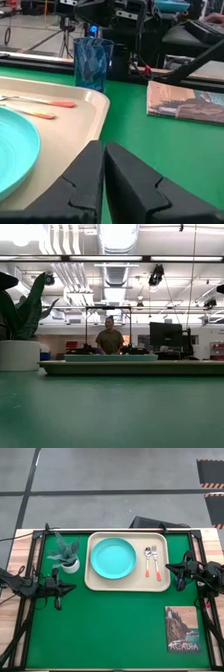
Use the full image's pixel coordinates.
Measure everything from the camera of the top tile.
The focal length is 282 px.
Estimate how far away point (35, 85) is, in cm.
60.3
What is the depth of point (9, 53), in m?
0.856
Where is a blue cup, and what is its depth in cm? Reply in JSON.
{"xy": [94, 63], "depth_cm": 59.4}
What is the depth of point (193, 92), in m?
0.648
